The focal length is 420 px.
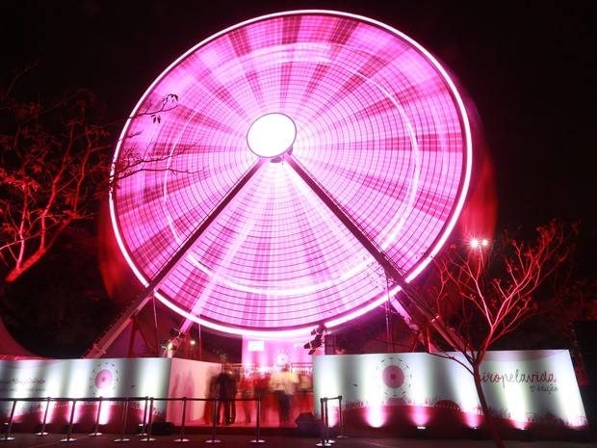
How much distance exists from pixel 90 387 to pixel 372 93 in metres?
15.4

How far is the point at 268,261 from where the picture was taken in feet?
66.1

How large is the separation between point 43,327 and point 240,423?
16.0 meters

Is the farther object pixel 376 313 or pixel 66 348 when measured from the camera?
pixel 66 348

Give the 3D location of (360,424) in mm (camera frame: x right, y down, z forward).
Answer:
(1626, 5243, 10984)

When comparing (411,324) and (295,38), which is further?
(295,38)

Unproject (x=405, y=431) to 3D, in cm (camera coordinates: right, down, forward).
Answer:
(277, 533, 1081)

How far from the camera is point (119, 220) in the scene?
64.6 feet

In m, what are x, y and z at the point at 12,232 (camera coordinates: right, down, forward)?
(-5.18, 0.16, 7.61)

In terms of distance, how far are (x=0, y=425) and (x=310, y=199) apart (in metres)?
13.8

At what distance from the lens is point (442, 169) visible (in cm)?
1638

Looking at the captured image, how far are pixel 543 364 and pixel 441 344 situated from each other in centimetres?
810

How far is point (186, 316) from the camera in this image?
18.4 metres

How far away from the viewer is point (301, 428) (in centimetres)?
1088

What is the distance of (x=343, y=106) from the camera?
18.8 m

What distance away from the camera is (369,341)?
2375 cm

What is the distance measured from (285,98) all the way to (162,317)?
1198cm

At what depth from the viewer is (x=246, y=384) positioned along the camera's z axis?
14.3 metres

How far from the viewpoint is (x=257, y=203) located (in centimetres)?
2041

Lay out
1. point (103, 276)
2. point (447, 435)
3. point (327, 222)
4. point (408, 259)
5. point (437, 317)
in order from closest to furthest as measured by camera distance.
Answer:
point (447, 435), point (437, 317), point (408, 259), point (327, 222), point (103, 276)

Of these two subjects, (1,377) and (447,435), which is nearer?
(447,435)

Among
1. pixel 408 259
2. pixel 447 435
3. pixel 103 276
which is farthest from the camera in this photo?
pixel 103 276

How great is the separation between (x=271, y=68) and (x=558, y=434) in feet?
58.2
